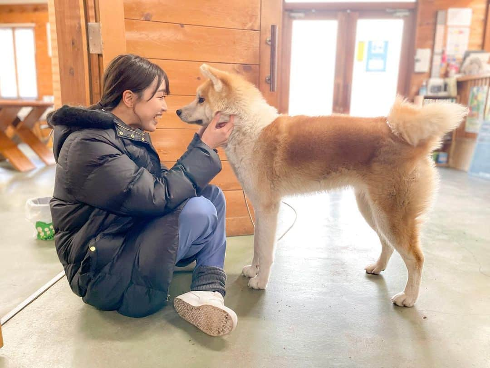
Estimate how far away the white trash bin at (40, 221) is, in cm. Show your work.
Opposite edges: (38, 197), (42, 240)
Physical size: about 28.8 cm
Size in pixels = sqrt((42 - 38)^2 + (240 - 197)^2) = 43 px
Focal length: about 330 px
Distance from the camera = focal length * physical size / size in pixels = 330 * 28.8 / 43 = 221.0 cm
